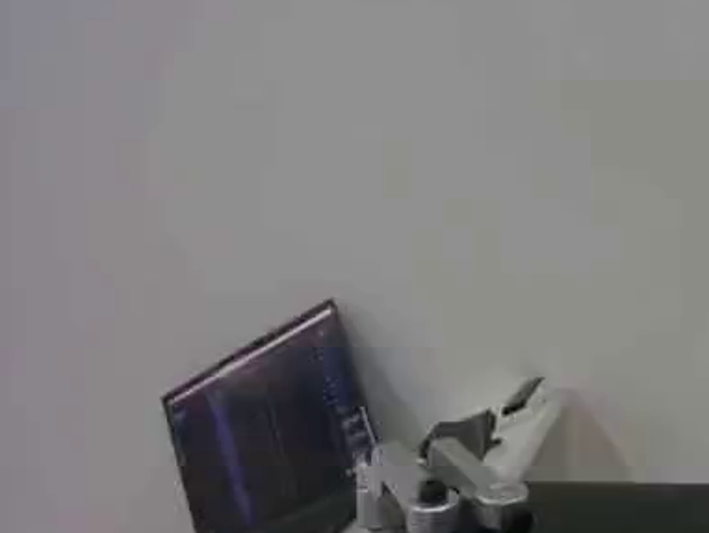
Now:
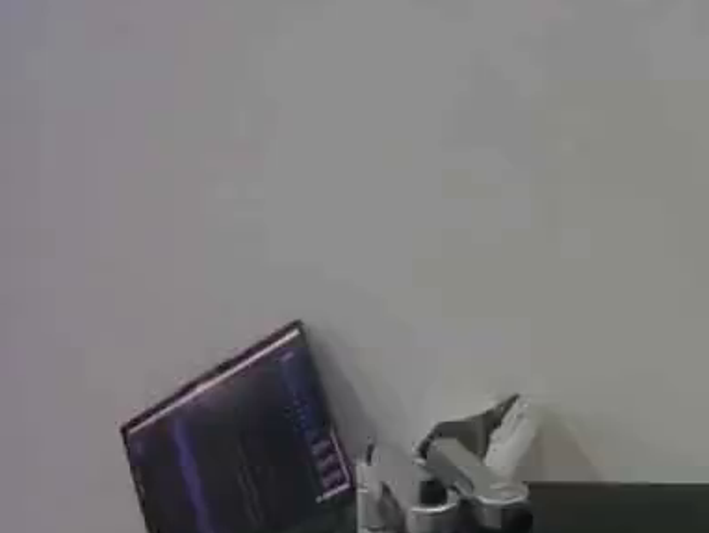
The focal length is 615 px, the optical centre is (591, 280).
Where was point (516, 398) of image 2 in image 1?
[539, 382]
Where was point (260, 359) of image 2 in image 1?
[294, 336]
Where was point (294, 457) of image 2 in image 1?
[325, 431]
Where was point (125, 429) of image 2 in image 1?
[166, 399]
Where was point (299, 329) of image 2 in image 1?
[333, 308]
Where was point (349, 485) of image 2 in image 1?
hidden
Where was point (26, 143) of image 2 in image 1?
[79, 124]
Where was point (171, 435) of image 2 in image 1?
[210, 406]
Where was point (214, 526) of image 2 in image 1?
[248, 495]
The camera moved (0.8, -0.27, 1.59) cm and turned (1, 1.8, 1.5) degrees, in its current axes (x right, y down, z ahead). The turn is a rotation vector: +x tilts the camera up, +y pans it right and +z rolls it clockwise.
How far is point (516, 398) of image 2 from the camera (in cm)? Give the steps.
Same point in image 1: (539, 382)
Lens distortion: small
Without the rotation = (539, 382) rotated by (-1, -1.8, -1.5) degrees = (522, 395)
Shift in x = 522 - 516 = 6 px, too small to triangulate
Depth ≈ 78.2 cm
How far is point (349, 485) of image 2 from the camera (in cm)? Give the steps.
Same point in image 1: hidden, so can't triangulate
Depth ≈ 77.0 cm
